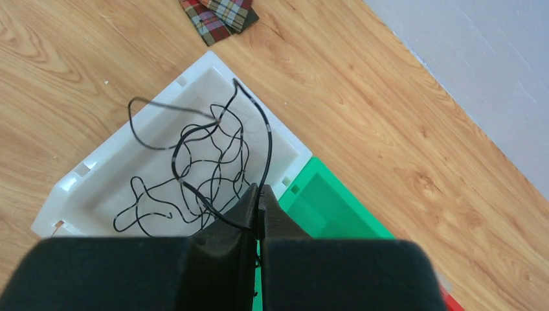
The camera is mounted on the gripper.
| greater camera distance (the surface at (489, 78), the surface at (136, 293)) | the surface at (489, 78) |
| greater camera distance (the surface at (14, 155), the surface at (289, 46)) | the surface at (289, 46) |
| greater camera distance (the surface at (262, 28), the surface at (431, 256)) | the surface at (431, 256) |
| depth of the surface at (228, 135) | 28.6 centimetres |
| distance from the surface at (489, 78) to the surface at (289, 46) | 28.2 centimetres |
